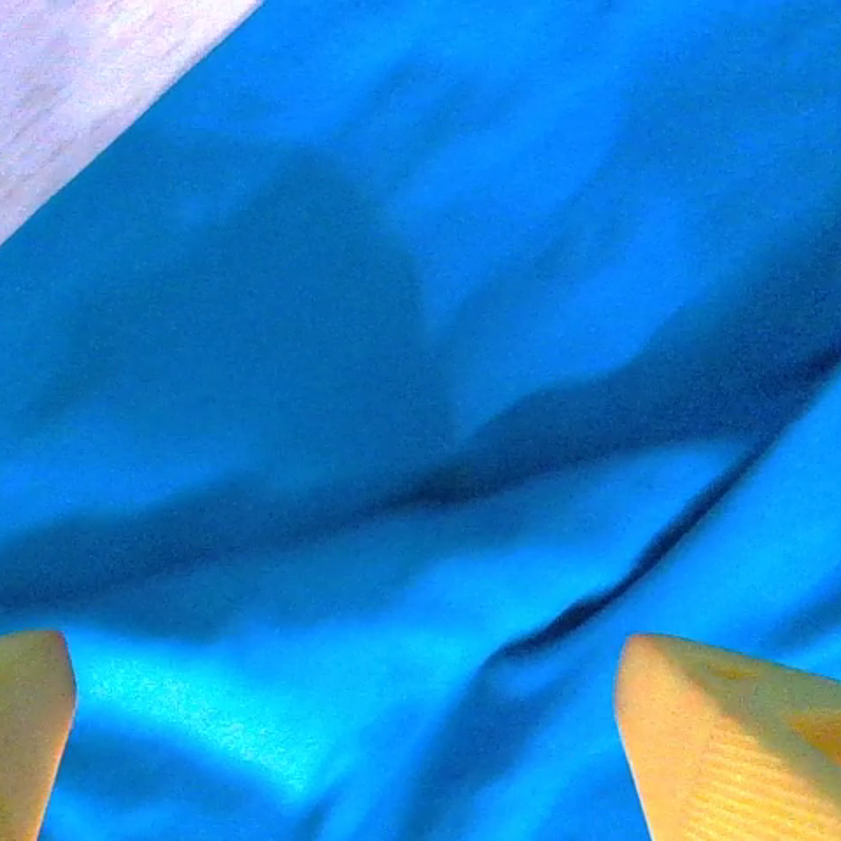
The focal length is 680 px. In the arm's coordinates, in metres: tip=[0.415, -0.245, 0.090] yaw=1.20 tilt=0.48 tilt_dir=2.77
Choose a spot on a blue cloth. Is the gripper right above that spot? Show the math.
Blue cloth: pixel (445, 358)
Going straight down, the gripper lands at: (341, 568)
Error right in the image ≈ 0.024 m
Error up in the image ≈ 0.050 m
Image right, in the arm's axes = (cos(yaw), sin(yaw)) = (cos(1.20), sin(1.20)) = (0.362, 0.932)
Image up, in the arm's axes = (-sin(yaw), cos(yaw)) = (-0.932, 0.362)
Move = error right · image right + error up · image up = 0.024 · (0.362, 0.932) + 0.050 · (-0.932, 0.362) = (-0.038, 0.040) m
Target = tip + move = (0.415, -0.245) + (-0.038, 0.040) = (0.377, -0.205) m
Distance to move = √((-0.038)² + 0.040²) = 0.055 m
Lined up (within 0.02 m)? 0.055 ≥ 0.02, so no
